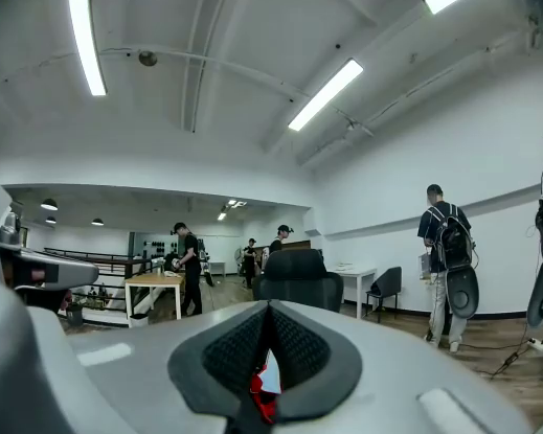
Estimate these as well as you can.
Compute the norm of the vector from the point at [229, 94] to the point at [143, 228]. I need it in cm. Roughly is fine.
About 600 centimetres.
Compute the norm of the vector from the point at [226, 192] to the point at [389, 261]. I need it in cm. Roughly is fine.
About 307 centimetres.
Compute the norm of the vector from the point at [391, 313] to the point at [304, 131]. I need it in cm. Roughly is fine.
About 364 centimetres.
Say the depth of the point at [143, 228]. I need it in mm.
The camera is 5312 millimetres from the point at [143, 228].
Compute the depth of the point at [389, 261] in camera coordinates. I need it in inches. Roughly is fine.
Somewhere near 88 inches.
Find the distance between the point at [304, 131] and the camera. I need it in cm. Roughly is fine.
I'd say 285 centimetres.
